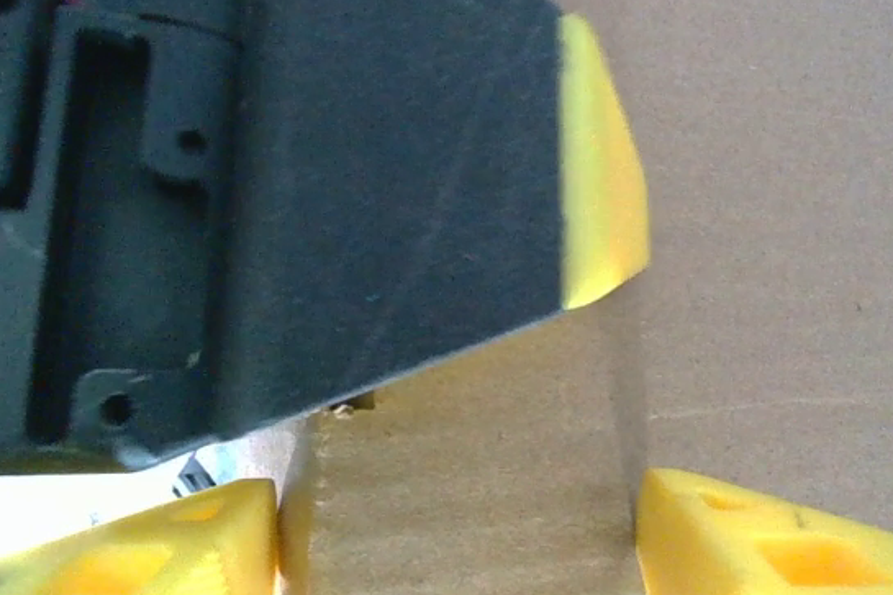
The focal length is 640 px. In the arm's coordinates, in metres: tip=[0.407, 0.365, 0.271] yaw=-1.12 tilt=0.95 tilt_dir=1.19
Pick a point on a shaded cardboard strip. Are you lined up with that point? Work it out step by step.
Shaded cardboard strip: pixel (471, 526)
Going straight down, the gripper lands at: (461, 505)
Error right in the picture: about 0.003 m
Error up in the picture: about -0.003 m
Picture right, in the arm's axes = (cos(yaw), sin(yaw)) = (cos(-1.12), sin(-1.12)) = (0.436, -0.900)
Picture up, in the arm's axes = (-sin(yaw), cos(yaw)) = (0.900, 0.436)
Move = error right * picture right + error up * picture up = 0.003 * (0.436, -0.900) + (-0.003) * (0.900, 0.436) = (-0.001, -0.004) m
Target = tip + move = (0.407, 0.365) + (-0.001, -0.004) = (0.406, 0.361) m
Length of the move = sqrt((-0.001)^2 + (-0.004)^2) = 0.004 m
Lined up (within 0.02 m)? 0.004 < 0.02, so yes
